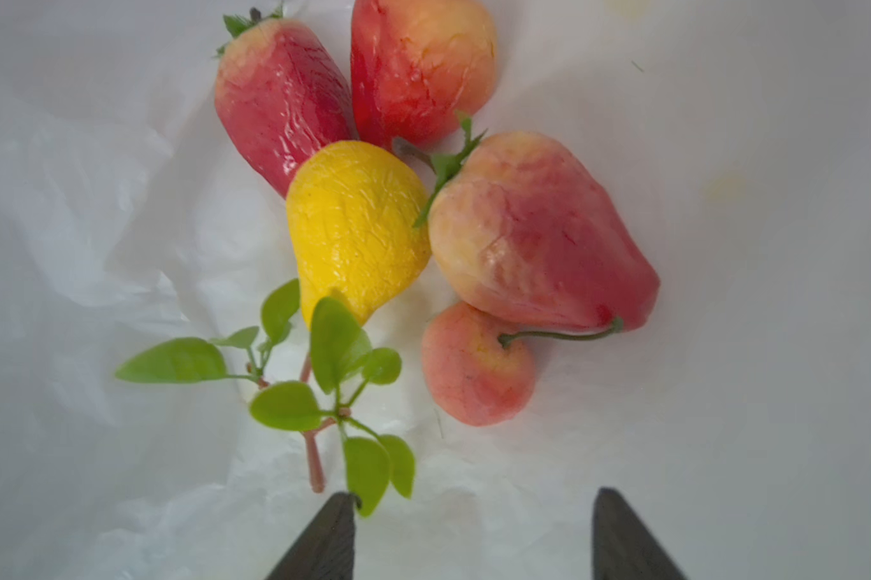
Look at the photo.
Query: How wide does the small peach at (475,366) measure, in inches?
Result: About 1.5 inches.
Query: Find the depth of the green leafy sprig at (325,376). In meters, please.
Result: About 0.148 meters.
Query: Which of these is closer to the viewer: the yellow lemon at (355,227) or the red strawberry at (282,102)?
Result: The yellow lemon.
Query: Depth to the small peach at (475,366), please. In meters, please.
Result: About 0.135 meters.
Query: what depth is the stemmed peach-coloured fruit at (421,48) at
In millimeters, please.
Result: About 146 millimeters.
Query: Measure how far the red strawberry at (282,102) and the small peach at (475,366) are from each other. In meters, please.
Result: About 0.121 meters.
